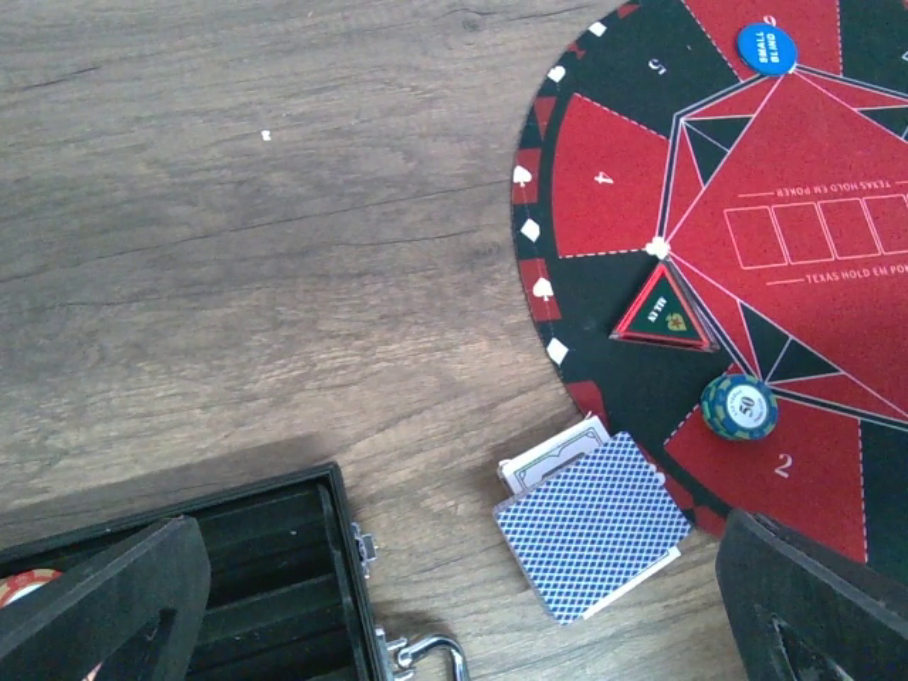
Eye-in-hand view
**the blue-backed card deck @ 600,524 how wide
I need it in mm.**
85

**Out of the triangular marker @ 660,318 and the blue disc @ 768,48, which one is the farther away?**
blue disc

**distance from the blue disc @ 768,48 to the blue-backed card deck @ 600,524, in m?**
0.399

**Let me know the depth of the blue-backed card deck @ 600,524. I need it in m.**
0.285

